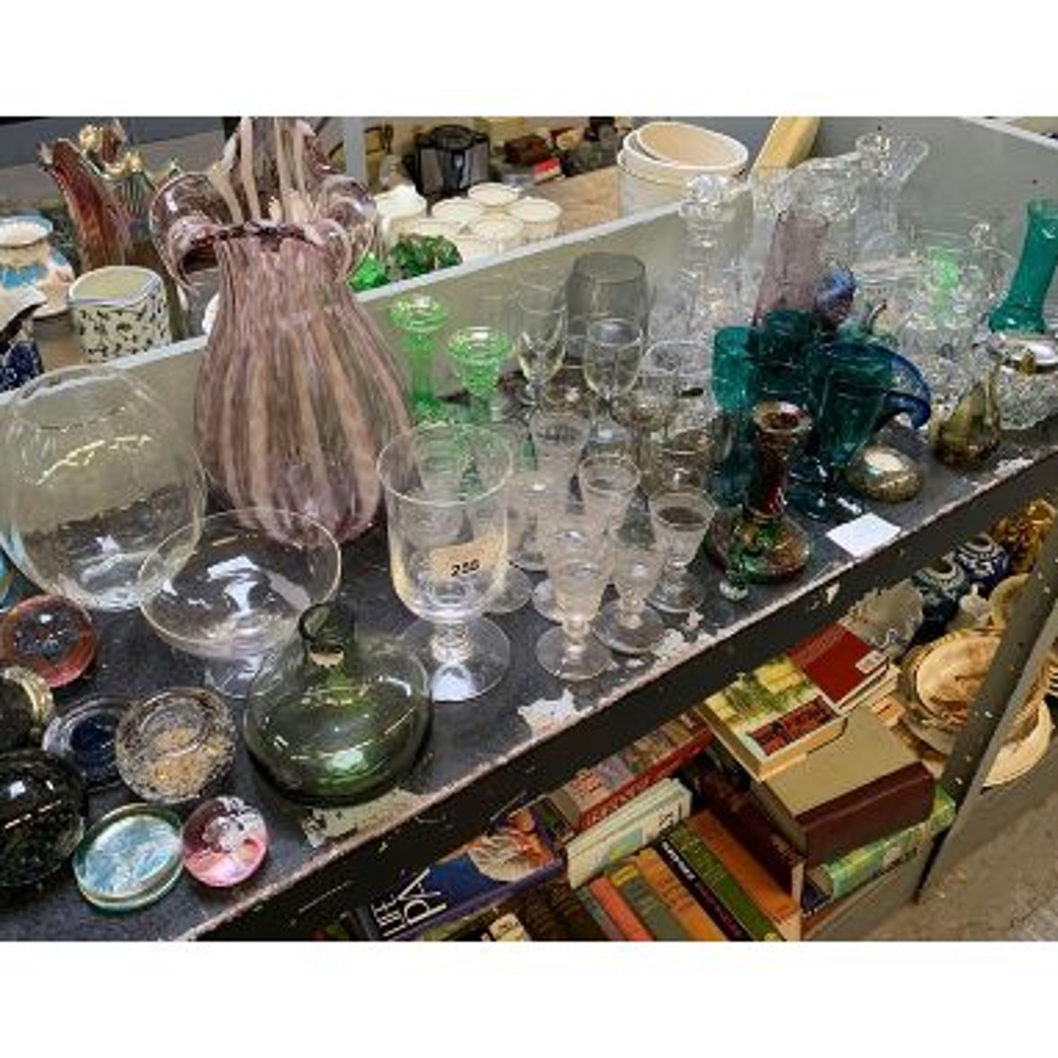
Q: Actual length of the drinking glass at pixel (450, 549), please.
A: 194 millimeters
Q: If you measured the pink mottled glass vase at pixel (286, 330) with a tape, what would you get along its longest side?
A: 308 millimeters
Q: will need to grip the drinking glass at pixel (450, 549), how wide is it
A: 81 millimeters
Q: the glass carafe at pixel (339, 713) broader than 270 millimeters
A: no
